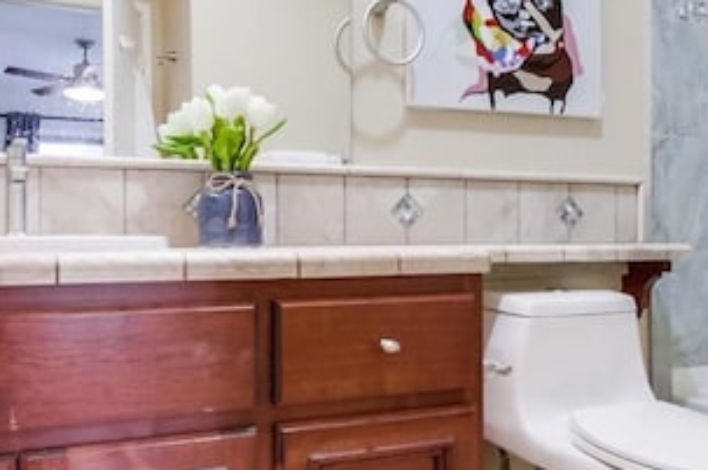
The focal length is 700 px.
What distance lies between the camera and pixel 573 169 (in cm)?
213

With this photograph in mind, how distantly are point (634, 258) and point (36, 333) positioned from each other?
1540 mm

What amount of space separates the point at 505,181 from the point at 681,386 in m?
0.91

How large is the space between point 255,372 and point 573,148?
142 centimetres

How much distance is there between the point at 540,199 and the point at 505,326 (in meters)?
0.57

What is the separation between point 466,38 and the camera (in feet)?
6.32

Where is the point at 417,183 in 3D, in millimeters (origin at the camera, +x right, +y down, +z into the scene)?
(160, -138, 1863)

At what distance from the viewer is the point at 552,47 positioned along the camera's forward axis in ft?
6.73

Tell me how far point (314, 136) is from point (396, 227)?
12.6 inches

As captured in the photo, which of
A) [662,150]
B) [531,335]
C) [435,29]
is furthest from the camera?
[662,150]

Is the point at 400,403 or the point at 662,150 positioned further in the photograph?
the point at 662,150

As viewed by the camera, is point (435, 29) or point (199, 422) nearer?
point (199, 422)

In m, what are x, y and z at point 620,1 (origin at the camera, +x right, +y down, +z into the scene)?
(0.80, -0.71, 2.18)

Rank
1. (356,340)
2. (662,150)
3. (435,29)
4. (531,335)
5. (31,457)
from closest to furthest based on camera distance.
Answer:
1. (31,457)
2. (356,340)
3. (531,335)
4. (435,29)
5. (662,150)

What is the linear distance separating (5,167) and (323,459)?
0.89 metres

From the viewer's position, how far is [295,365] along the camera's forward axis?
1073mm

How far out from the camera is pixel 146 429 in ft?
3.17

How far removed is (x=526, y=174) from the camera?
6.60ft

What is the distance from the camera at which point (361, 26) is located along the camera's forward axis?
1793 mm

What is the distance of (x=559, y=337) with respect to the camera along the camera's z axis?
5.30 feet

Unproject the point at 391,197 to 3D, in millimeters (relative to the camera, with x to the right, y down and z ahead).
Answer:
(91, -99, 1828)

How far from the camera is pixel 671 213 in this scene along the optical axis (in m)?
2.28
